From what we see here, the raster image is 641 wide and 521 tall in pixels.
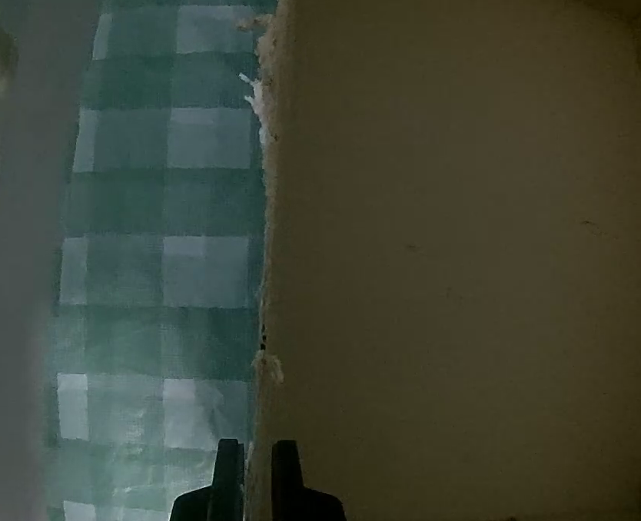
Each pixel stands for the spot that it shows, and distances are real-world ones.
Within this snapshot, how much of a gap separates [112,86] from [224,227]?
88 mm

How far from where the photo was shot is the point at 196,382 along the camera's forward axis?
18.5cm

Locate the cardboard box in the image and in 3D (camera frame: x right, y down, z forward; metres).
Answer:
(455, 243), at (0.059, -0.008, 0.202)

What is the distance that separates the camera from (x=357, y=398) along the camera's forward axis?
190 mm

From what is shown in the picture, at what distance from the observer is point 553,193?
0.694 feet

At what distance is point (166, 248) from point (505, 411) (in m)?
0.166

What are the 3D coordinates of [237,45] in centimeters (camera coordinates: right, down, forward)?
(-3.5, -10.2, 20.4)

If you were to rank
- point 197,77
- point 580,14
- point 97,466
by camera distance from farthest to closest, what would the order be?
point 580,14 > point 197,77 > point 97,466

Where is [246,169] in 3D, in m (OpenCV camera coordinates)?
(-0.031, -0.039, 0.198)

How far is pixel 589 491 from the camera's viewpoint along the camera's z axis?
19.7cm

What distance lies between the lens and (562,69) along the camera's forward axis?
0.221 metres

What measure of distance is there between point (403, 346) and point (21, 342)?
0.168m

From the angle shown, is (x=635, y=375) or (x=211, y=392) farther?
(x=635, y=375)

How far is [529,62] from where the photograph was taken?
21.8 centimetres

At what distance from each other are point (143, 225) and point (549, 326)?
18.9 cm

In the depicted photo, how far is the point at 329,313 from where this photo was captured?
19.3 centimetres

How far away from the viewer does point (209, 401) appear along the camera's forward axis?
0.605 ft

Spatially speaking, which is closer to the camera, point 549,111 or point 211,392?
point 211,392
